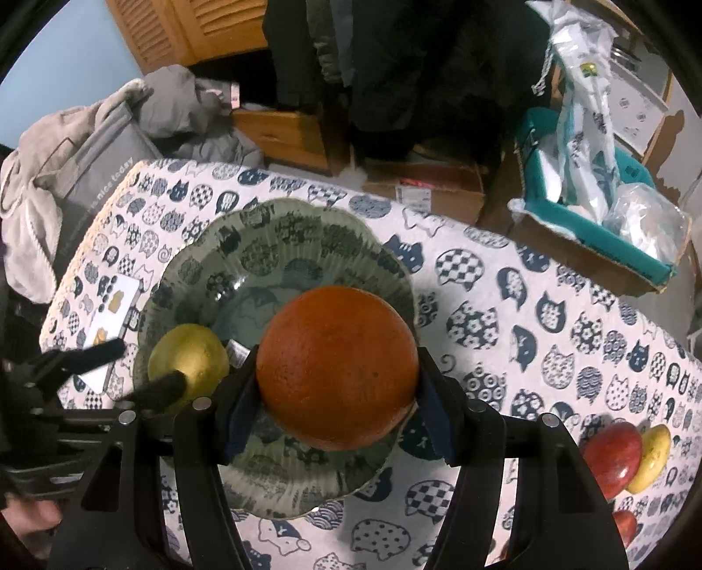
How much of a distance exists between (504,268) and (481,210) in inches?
15.85

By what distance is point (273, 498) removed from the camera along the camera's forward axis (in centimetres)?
16.4

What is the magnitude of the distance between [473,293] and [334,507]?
0.639 feet

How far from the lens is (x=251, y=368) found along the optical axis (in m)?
0.10

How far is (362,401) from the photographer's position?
8.1 centimetres

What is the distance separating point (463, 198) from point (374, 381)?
0.54m

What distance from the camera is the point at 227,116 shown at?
0.67 metres

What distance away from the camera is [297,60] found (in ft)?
1.17

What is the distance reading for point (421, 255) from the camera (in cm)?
22.3

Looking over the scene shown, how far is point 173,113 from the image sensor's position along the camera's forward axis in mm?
483

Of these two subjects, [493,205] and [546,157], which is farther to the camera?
[493,205]

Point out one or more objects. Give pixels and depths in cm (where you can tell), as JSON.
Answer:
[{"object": "cat-print cloth", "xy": [549, 316], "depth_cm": 18.1}, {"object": "red apple", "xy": [614, 452]}, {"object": "teal box", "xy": [606, 219]}, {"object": "yellow fruit", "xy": [654, 456]}, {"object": "plate", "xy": [281, 237], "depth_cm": 25.8}]

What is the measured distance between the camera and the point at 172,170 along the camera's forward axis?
328 millimetres

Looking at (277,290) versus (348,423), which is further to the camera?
(277,290)

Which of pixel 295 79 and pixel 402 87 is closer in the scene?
pixel 402 87

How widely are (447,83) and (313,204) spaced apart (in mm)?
346

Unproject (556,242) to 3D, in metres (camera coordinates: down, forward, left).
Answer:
(-0.060, 0.294, -0.313)

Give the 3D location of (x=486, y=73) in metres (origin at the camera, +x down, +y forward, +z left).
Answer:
(-0.332, 0.282, -0.232)
